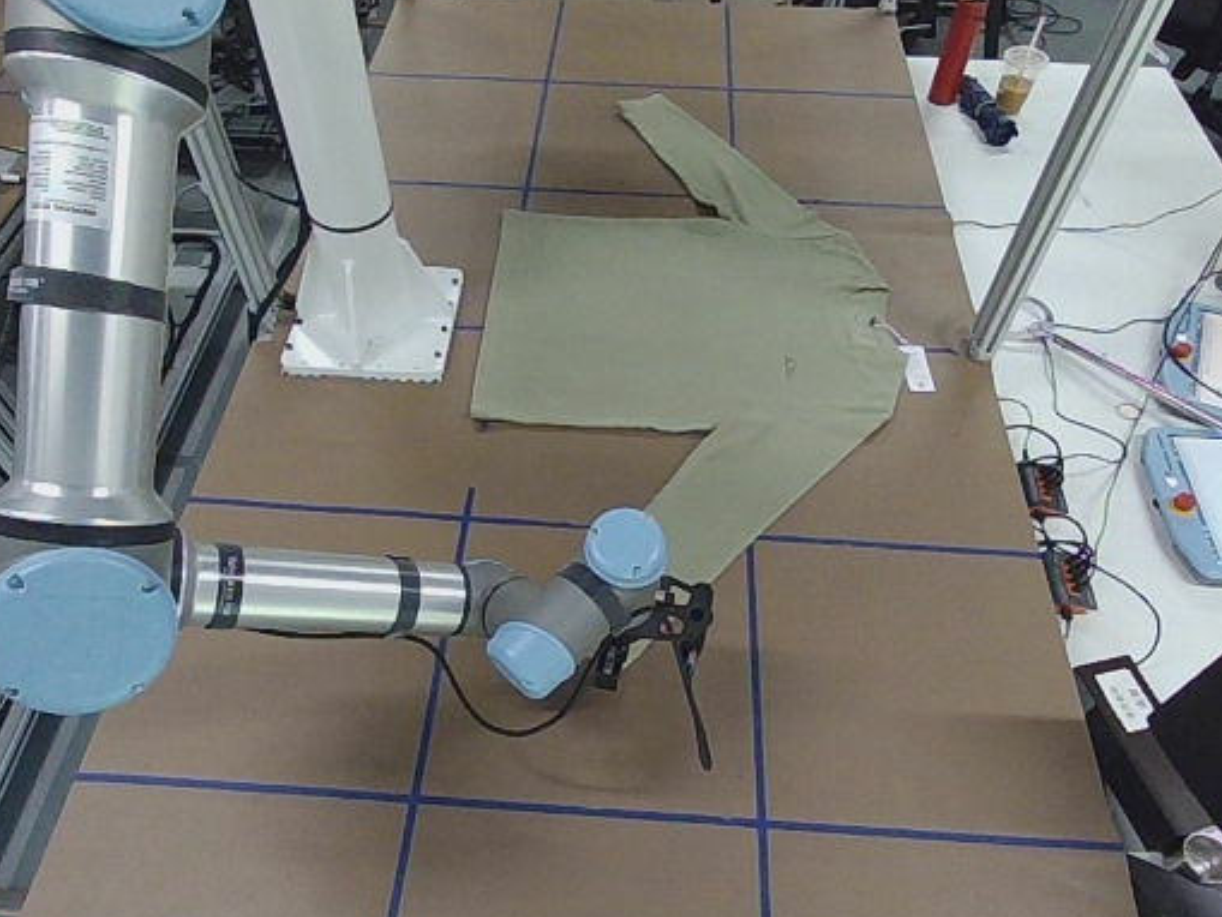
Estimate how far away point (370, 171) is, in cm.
122.0
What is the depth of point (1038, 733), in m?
1.067
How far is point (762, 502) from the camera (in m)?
1.265
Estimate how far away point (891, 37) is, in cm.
205.9
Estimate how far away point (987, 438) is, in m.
1.347
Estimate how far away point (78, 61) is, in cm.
52.0
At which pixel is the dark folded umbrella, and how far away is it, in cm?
(975, 99), 203.6 cm
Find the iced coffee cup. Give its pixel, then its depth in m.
(1023, 66), 2.017 m
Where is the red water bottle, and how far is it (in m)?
(966, 25), 1.936 m
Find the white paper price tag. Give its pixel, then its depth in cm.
(918, 373), 142.2 cm
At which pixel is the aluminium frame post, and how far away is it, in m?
(1136, 27), 1.021 m
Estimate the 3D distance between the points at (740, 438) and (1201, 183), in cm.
137.7
